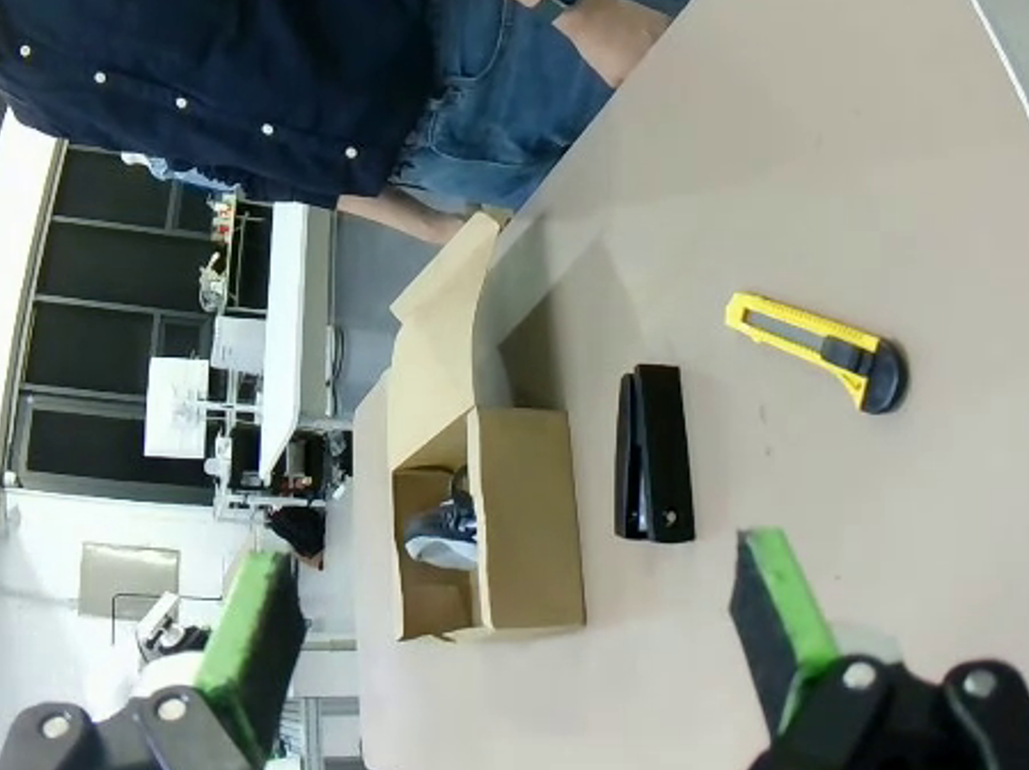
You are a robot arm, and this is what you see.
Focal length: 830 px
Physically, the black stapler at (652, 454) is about 118 millimeters in length.
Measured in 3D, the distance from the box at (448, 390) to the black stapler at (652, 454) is 251 millimeters.
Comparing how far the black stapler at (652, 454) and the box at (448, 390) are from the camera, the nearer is the black stapler.
